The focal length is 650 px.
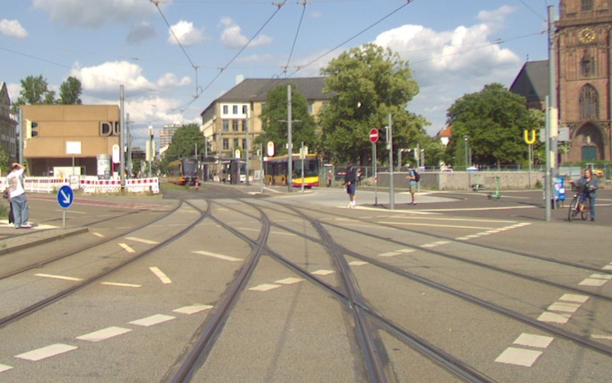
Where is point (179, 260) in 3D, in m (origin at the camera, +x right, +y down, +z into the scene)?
(-2.25, 1.19, 11.47)

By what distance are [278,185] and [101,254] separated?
48877 mm

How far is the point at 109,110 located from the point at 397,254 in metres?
49.8

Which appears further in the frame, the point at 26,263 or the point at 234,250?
the point at 234,250

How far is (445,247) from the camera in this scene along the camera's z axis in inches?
559

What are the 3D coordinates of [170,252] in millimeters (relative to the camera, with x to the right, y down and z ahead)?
(-2669, 1173, 12690)

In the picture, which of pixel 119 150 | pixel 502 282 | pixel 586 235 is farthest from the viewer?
pixel 119 150

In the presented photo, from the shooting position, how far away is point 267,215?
85.5ft

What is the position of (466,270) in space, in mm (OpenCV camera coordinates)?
(2355, 1150, 10725)

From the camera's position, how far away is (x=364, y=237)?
16610 mm

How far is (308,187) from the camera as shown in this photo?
56.5m

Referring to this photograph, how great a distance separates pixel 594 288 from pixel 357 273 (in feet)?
9.83

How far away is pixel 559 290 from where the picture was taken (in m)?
9.28

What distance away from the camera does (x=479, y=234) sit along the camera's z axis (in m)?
17.6

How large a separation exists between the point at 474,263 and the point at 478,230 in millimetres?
7132

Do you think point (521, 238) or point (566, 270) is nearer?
point (566, 270)

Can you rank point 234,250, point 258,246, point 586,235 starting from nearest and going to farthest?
point 234,250, point 258,246, point 586,235

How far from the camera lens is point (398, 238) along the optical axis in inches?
640

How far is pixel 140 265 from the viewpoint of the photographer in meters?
10.7

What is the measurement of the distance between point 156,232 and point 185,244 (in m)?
3.42

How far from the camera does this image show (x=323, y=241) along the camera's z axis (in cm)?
1545

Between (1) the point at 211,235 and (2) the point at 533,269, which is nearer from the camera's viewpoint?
(2) the point at 533,269

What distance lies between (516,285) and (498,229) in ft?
32.7
